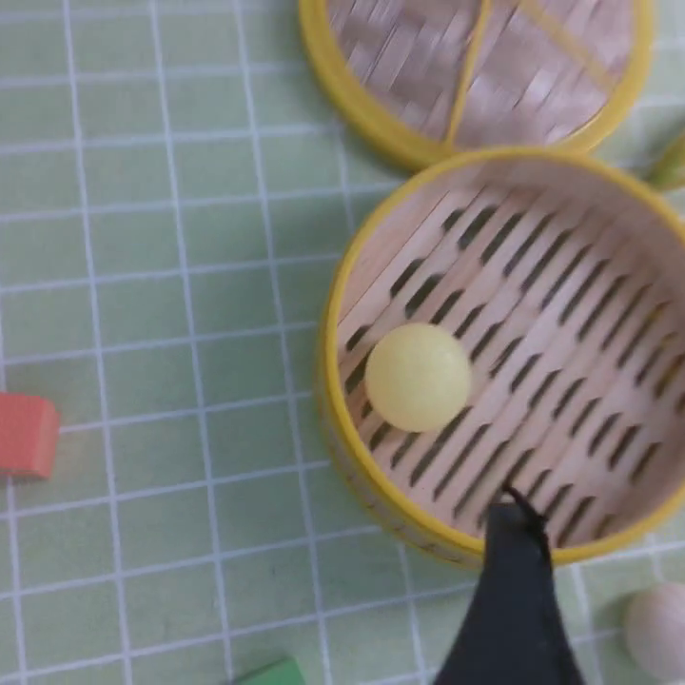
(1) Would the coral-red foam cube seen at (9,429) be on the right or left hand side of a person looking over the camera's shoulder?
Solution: left
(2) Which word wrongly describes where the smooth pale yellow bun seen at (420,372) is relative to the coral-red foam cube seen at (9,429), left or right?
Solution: left
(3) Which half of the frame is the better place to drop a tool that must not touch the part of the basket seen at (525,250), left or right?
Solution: left
